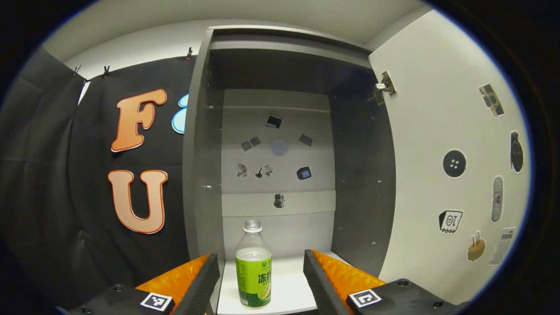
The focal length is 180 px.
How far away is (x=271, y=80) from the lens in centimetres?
50.4

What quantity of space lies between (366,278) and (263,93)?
2.068ft

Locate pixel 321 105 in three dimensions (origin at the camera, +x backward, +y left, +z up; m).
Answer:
(-0.639, -0.157, 0.219)

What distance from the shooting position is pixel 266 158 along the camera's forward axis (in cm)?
55.9

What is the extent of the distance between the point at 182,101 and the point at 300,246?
819mm

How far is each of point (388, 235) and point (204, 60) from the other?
52.4 cm

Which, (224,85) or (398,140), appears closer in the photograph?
(398,140)

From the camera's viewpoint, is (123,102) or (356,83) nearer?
(356,83)

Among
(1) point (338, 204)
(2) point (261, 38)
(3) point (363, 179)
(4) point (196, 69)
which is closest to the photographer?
(4) point (196, 69)

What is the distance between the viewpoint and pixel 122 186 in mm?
550

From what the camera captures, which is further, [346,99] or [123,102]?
[123,102]

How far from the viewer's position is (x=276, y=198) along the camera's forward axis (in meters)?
0.53

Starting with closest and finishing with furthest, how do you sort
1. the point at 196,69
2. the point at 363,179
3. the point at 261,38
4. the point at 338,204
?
1. the point at 196,69
2. the point at 261,38
3. the point at 363,179
4. the point at 338,204

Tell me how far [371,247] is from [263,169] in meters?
0.40

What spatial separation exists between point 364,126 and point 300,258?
1.545ft

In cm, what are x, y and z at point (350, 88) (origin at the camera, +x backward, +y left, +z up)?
(-48.5, -21.9, 23.8)

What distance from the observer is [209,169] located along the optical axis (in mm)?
341

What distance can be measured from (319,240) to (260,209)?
239 mm

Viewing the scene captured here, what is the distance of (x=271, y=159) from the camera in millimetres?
561

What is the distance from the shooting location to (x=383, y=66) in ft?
1.02

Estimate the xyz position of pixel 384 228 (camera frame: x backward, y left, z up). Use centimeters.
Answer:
(-32.0, -23.4, -16.6)

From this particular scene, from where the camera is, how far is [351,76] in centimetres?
43.8

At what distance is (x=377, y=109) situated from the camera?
37.0 centimetres
